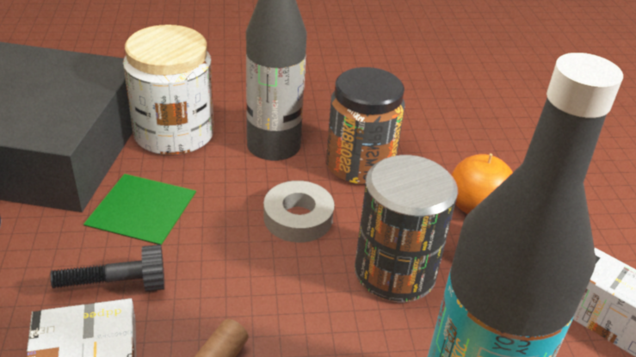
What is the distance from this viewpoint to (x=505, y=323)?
382 mm

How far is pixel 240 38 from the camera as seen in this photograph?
3.076 feet

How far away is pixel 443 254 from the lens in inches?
25.25

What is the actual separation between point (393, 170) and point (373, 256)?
7.4 cm

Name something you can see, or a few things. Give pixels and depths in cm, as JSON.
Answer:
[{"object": "tile", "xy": [141, 209], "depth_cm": 66.1}, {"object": "bolt", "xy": [117, 272], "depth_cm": 56.8}, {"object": "jar", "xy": [169, 89], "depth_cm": 67.1}, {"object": "bottle", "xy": [275, 62], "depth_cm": 65.6}]

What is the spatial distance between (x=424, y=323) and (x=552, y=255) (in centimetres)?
23.8

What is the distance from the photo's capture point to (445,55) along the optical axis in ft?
3.064

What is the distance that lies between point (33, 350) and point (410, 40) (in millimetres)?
655

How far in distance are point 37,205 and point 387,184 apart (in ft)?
1.134

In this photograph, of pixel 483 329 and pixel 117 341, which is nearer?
pixel 483 329

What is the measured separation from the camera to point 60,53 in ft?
2.438

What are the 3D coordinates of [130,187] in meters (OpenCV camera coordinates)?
(-0.188, 0.009, 0.685)

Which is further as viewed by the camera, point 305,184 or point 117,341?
point 305,184

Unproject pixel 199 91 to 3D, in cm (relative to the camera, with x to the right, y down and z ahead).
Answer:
(-12.1, -8.8, 69.3)

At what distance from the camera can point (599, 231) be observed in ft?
2.223

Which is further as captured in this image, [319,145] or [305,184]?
[319,145]

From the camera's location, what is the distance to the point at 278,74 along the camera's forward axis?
0.665m

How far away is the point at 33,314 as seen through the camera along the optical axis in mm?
526
